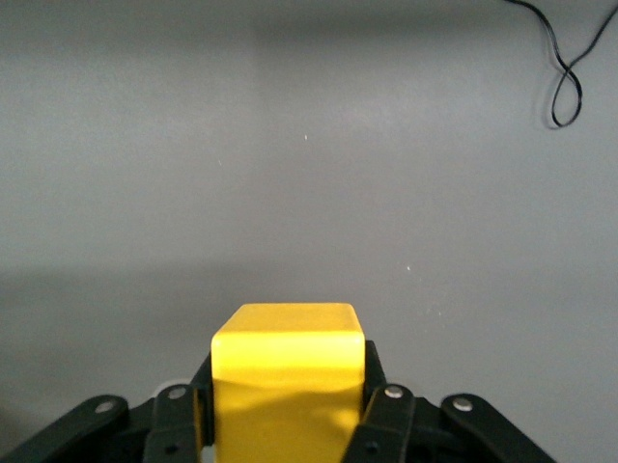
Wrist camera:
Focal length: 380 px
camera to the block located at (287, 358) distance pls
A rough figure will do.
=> Approximately 5 inches.
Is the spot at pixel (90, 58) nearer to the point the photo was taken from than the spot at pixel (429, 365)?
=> Yes.
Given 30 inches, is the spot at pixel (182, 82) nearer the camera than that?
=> Yes.
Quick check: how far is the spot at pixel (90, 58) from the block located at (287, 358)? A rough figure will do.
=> Approximately 21 inches.
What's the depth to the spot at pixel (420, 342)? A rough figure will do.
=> Approximately 22 inches.
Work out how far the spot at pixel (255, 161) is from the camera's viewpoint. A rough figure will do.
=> Approximately 20 inches.
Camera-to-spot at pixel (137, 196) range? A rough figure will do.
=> Approximately 21 inches.
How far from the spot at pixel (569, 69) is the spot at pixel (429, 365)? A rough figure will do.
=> Approximately 18 inches.
